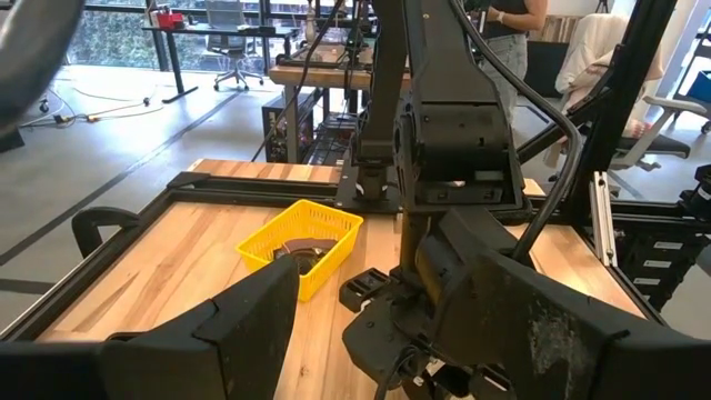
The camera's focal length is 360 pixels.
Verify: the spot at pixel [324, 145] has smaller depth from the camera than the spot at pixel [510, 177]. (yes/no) No
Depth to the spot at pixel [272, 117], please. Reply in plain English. Estimated at 8.1ft.
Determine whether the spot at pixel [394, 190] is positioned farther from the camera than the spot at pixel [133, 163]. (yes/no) No
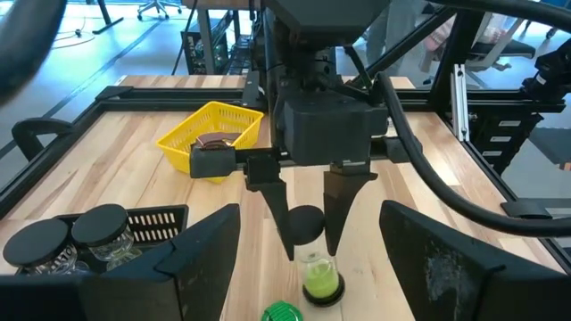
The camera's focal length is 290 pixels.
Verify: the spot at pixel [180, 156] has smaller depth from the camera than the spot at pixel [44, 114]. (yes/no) Yes
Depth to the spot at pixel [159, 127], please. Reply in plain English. Estimated at 1.9ft.
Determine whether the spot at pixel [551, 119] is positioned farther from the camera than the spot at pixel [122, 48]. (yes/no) No
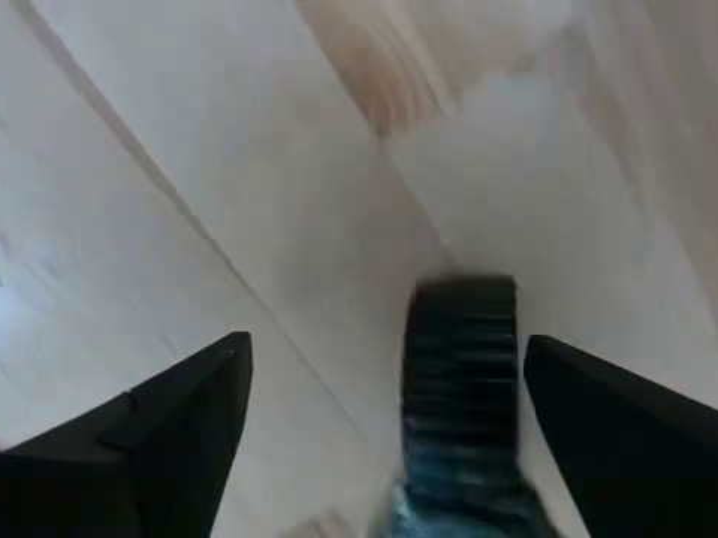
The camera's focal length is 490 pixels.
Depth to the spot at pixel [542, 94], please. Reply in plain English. Estimated at 0.3ft.
